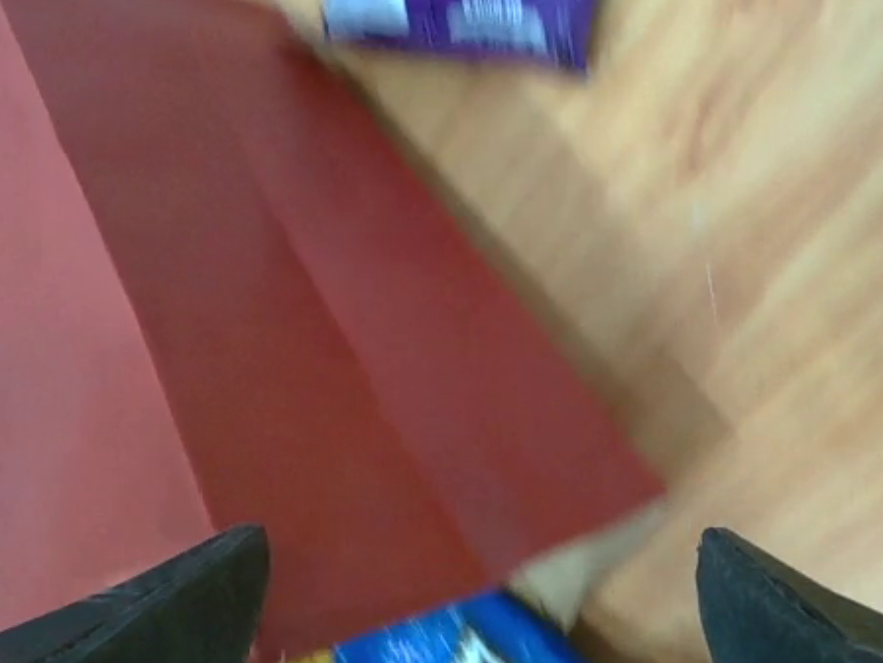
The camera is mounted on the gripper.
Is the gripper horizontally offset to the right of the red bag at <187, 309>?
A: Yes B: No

A: Yes

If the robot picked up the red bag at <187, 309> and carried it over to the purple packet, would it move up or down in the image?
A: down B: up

B: up

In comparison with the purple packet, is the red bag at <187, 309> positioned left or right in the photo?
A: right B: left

B: left

